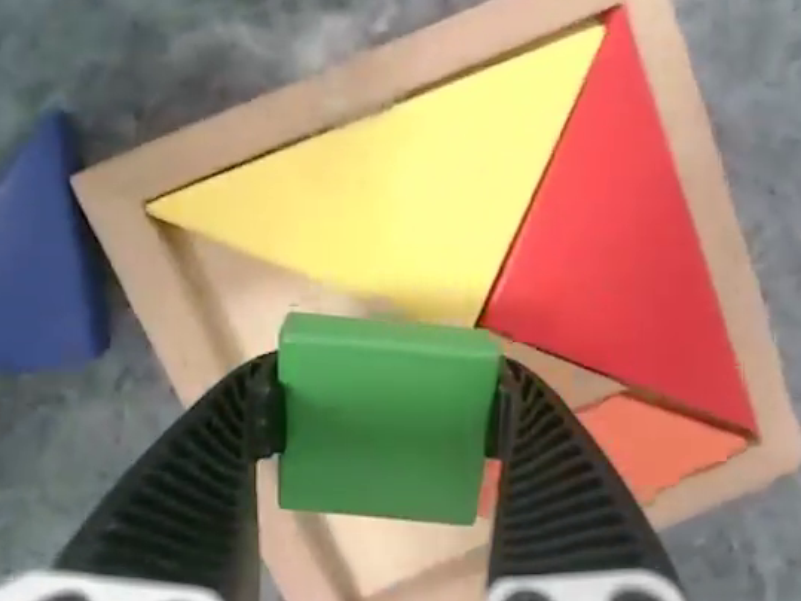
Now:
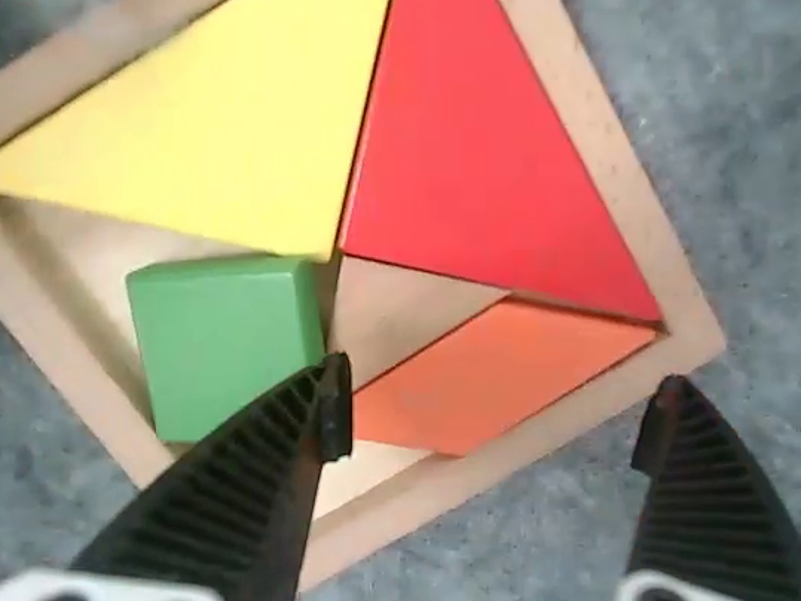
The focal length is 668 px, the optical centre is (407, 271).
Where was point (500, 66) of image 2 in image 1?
[654, 182]
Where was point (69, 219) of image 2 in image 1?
[230, 261]
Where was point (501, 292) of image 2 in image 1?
[620, 386]
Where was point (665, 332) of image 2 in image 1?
[755, 440]
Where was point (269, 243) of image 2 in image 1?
[417, 309]
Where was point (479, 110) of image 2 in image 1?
[629, 218]
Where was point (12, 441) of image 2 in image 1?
[122, 466]
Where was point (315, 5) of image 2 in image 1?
[504, 106]
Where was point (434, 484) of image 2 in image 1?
hidden
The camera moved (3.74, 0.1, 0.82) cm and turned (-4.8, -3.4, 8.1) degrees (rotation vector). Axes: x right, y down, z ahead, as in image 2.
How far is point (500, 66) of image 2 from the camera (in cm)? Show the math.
Match in image 1: (654, 182)
Lens distortion: small
Corrected for the turn = (654, 182) rotated by (4.8, 3.4, -8.1) degrees = (685, 83)
Shift in x = 685 - 500 = 185 px
Pixels from centre = 685 - 407 = 278 px
Depth = (focal length * move right - pixels from centre * move ahead) / shift = (668 * 3.74 - 278 * 0.82) / 185 = (2498.32 - 227.96) / 185 = 2270.36 / 185 = 12.3 cm
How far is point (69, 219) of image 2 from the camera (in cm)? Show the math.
Match in image 1: (230, 261)
Lens distortion: small
Corrected for the turn = (230, 261) rotated by (4.8, 3.4, -8.1) degrees = (268, 228)
Shift in x = 268 - 69 = 199 px
Pixels from centre = 268 - 407 = -139 px
Depth = (focal length * move right - pixels from centre * move ahead) / shift = (668 * 3.74 - (-139) * 0.82) / 199 = (2498.32 - (-113.98)) / 199 = 2612.3 / 199 = 13.1 cm
